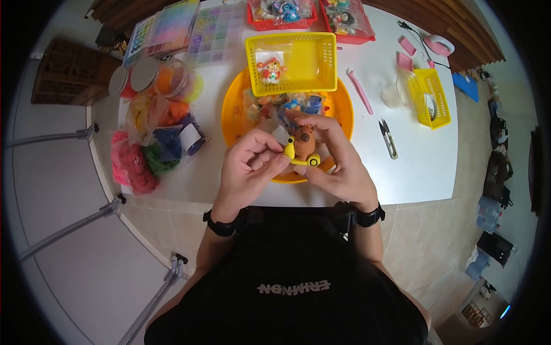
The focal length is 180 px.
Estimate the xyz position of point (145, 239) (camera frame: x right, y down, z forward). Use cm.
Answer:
(-108.6, 57.9, 111.5)

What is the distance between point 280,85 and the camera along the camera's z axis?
1.063ft

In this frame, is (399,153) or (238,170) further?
(399,153)

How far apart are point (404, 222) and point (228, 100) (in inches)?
58.42

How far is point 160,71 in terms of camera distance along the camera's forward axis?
0.274 m

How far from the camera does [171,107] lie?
1.028ft

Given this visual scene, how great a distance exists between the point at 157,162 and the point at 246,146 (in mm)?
268

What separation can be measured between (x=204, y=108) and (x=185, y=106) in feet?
0.154

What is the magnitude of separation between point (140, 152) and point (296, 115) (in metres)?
0.366

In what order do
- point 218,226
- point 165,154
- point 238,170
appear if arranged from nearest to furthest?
point 238,170
point 218,226
point 165,154

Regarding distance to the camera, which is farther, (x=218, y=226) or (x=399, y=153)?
(x=399, y=153)

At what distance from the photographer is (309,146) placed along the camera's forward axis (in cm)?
22.1

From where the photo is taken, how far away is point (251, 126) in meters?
0.349

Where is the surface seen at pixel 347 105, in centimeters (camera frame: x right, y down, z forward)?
(14.8, -13.2, 31.3)

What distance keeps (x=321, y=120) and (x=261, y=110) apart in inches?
5.84

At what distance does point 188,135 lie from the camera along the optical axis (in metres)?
0.344

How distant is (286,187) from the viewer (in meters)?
0.392

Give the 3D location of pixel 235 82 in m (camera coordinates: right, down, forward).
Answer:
(-0.076, -0.175, 0.315)

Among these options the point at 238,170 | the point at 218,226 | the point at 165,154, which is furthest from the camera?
the point at 165,154

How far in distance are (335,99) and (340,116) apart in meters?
0.039

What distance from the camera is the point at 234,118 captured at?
0.362 m

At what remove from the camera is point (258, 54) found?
0.284 m
